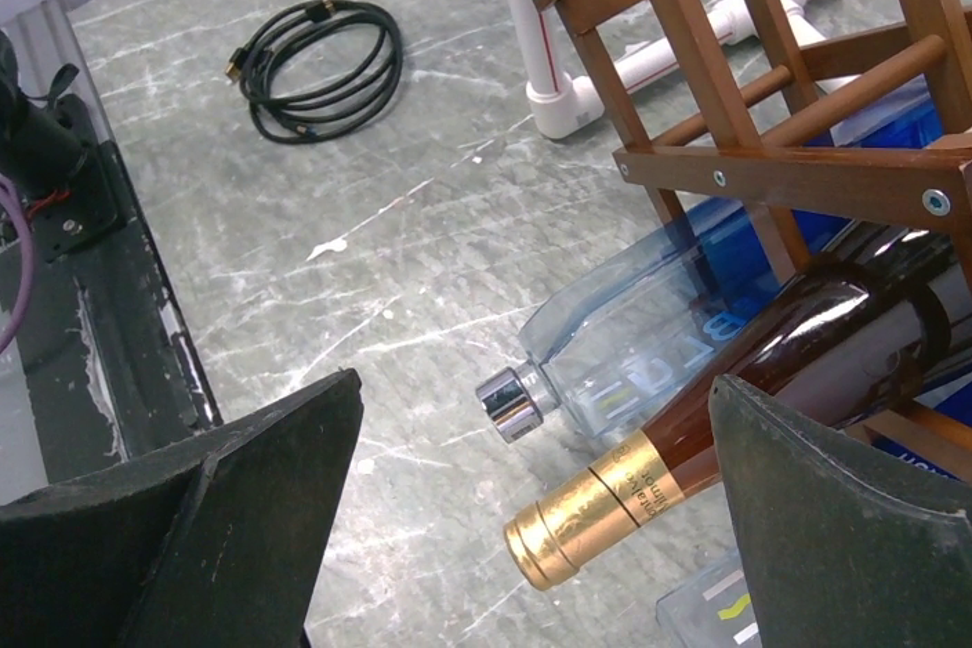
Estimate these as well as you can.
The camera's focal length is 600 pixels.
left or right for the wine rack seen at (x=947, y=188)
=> right
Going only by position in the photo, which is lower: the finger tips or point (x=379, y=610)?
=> point (x=379, y=610)
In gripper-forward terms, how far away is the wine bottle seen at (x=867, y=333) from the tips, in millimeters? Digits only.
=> 45
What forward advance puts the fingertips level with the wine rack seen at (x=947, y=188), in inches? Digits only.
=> 1.3
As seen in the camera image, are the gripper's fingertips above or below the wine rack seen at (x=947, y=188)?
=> below
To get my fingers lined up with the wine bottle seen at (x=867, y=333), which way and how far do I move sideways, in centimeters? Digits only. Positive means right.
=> 11.3
